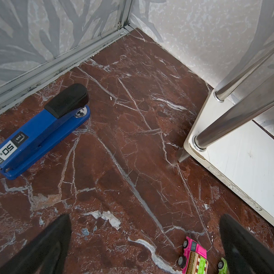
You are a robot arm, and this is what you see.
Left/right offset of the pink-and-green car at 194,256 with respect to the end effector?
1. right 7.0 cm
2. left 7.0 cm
1
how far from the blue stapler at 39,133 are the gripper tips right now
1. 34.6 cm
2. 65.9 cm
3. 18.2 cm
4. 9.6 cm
3
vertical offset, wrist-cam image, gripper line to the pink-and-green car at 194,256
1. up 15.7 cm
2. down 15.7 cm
2
